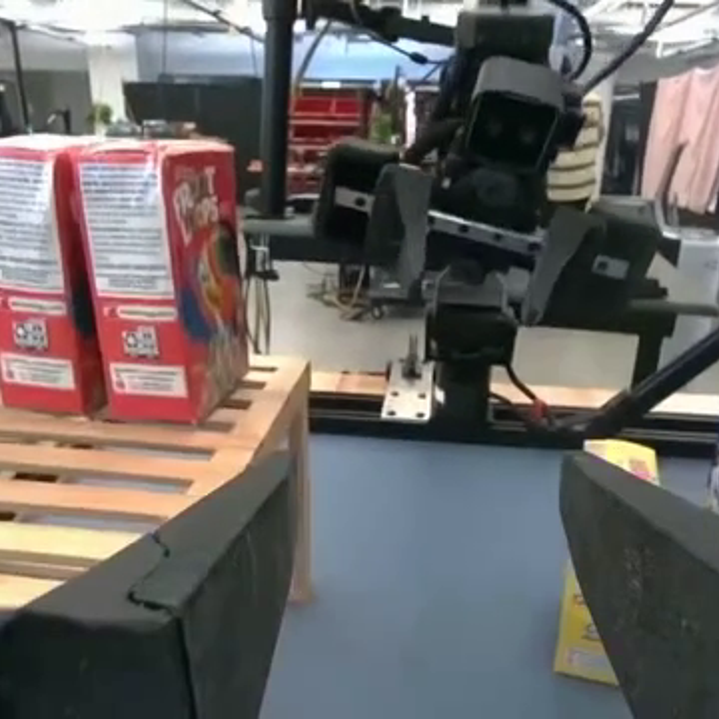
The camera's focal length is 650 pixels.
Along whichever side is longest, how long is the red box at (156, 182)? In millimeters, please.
Around 120 mm
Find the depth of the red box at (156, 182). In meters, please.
Around 0.258 m
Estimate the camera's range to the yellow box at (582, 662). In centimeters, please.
Around 36.8 cm
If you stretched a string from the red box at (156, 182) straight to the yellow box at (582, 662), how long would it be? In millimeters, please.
Around 337 mm
